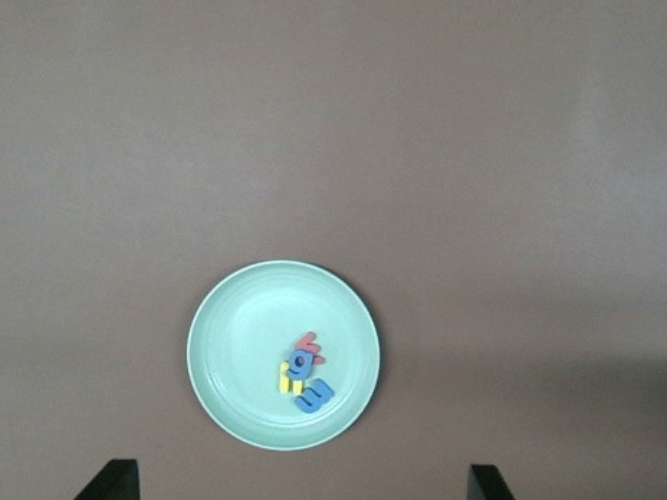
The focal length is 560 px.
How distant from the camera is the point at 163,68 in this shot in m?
0.592

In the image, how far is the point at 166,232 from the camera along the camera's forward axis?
1.960 ft

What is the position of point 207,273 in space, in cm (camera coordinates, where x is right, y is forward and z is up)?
(-13.4, 59.7, -2.6)

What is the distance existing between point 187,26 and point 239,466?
472 millimetres

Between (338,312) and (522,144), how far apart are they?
25.9cm

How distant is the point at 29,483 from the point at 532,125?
67.4cm

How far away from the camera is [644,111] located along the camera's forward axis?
574 millimetres

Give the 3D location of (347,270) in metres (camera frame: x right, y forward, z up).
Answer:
(0.015, 0.591, -0.023)

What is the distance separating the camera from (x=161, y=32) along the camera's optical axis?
0.591 metres

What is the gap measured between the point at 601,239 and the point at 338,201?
278 mm

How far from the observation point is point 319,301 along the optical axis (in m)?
0.588

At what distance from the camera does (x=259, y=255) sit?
1.948 ft

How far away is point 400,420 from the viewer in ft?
1.944

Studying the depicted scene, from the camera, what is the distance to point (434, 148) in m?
0.584

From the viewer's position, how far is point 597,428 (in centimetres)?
58.4

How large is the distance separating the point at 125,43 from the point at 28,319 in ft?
1.031

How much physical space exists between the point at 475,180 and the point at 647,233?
18.9 centimetres

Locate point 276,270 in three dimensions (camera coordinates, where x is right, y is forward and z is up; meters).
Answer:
(-0.059, 0.579, -0.022)
